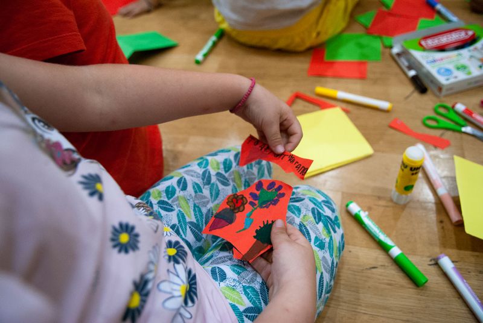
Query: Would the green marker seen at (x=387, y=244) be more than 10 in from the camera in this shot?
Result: yes
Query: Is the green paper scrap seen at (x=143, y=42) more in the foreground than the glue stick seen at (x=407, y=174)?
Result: no
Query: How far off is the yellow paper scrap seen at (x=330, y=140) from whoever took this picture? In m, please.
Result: It's about 0.758 m away.
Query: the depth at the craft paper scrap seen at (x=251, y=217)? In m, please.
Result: Roughly 0.555 m.
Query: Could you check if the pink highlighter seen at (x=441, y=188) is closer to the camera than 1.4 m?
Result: yes
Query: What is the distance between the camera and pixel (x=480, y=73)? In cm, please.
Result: About 77.6 cm from the camera.
